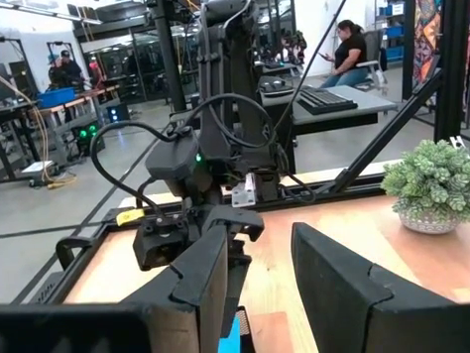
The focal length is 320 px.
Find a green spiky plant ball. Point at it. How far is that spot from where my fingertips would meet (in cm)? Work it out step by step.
Where the fingertips would meet: pixel (256, 233), depth ≈ 11.0 cm
Green spiky plant ball: pixel (438, 182), depth ≈ 46.3 cm
Forward = object depth - fingertip depth = 46.3 - 11.0 = 35.3 cm
Right of the fingertips ≈ 29.8 cm
Down from the fingertips ≈ -1.1 cm
Total distance = √(forward² + right² + down²) = √(35.3² + 29.8² + (-1.1)²) = 46.2 cm
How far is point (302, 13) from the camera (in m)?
4.24
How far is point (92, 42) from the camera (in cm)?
480.7
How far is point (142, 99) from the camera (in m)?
5.09
